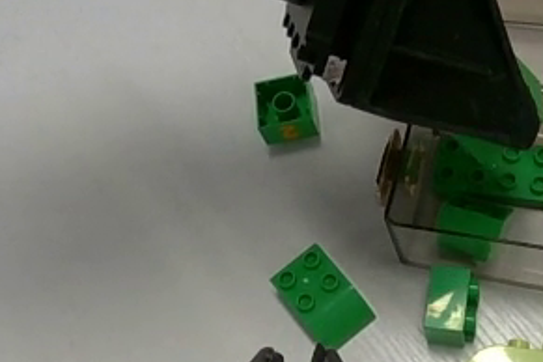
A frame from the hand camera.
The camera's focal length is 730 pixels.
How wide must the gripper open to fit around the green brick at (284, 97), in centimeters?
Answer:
About 3.3cm across.
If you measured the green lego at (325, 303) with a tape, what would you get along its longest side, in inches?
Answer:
That's around 1.9in.
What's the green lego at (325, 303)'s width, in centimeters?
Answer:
Around 3.3cm, I'd say.
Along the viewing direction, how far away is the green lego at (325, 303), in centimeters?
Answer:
Close to 37.2cm.
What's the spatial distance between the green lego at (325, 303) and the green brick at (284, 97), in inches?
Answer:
Best guess: 5.0in.
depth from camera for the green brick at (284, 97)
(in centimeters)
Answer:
It's roughly 41.6cm from the lens.
